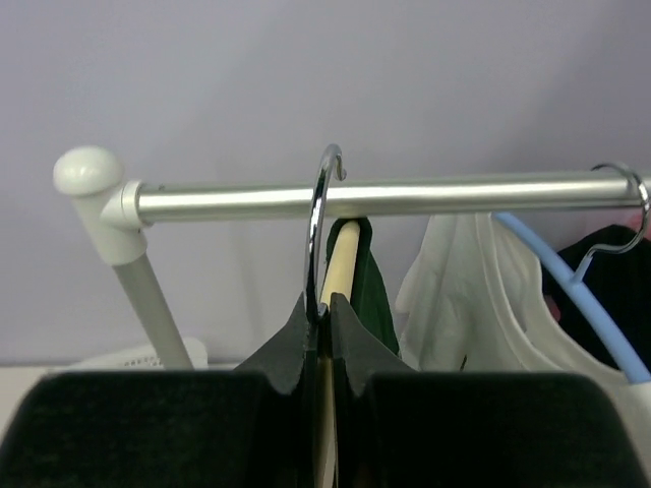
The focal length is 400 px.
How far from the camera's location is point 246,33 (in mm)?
364

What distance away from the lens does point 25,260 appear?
570 millimetres

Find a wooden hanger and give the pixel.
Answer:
(341, 255)

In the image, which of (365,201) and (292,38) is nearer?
(365,201)

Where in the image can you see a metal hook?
(313,208)

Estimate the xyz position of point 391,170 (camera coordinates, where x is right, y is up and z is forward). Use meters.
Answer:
(0.071, 0.090, 0.458)

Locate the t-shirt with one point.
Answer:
(378, 295)

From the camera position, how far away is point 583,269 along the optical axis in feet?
0.785

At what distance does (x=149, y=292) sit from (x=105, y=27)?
0.275 meters

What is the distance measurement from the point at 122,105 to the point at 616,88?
50.1 cm

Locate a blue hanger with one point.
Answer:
[581,291]

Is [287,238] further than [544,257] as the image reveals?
Yes

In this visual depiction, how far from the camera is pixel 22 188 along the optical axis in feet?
1.589

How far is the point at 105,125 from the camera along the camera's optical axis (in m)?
0.426

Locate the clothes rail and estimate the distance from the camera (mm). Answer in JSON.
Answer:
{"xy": [437, 194], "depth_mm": 195}

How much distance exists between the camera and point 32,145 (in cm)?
44.4

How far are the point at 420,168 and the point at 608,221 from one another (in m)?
0.250

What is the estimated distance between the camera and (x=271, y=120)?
0.420m

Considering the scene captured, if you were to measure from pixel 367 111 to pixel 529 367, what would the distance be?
281 millimetres

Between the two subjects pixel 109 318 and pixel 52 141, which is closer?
pixel 52 141

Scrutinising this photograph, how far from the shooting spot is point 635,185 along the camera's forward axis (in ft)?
0.628

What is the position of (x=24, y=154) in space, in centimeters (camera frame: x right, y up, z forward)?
(-34.9, 10.8, 45.1)
